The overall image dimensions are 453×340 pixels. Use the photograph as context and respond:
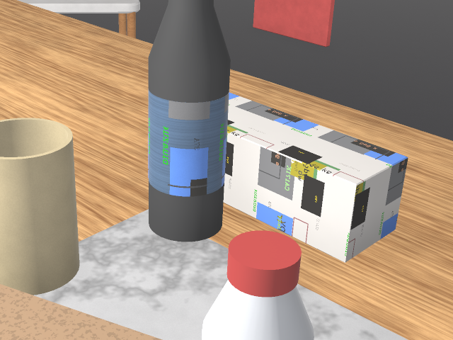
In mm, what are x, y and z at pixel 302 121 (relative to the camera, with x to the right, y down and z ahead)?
(66, -42, 599)

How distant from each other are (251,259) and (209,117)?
0.234 metres

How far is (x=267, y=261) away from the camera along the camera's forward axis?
0.277 metres

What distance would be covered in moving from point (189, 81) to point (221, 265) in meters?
0.137

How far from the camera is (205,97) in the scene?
491 mm

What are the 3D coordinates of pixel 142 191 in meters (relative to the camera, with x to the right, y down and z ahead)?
(-0.074, 0.019, 0.611)

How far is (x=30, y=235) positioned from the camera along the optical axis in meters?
0.449

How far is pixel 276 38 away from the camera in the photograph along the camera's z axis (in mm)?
3595

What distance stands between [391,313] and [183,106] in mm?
202

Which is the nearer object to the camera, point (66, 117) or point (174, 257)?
point (174, 257)

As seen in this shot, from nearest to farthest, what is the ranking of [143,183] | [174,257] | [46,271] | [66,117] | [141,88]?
[46,271] → [174,257] → [143,183] → [66,117] → [141,88]

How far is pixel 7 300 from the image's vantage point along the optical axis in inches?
16.82

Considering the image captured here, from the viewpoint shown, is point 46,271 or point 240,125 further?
point 240,125

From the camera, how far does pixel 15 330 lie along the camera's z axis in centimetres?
40.3

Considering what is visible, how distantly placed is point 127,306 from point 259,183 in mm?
157

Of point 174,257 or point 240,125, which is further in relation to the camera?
point 240,125

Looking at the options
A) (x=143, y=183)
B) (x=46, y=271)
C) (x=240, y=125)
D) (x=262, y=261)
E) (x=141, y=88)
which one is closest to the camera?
(x=262, y=261)

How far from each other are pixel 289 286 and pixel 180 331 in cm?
18.1

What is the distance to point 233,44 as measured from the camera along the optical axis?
11.316ft

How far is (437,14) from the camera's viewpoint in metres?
4.278

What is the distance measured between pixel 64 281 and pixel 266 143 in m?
0.189

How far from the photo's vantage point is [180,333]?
1.448 feet

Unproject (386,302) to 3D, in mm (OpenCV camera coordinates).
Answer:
(111, 92, 482)
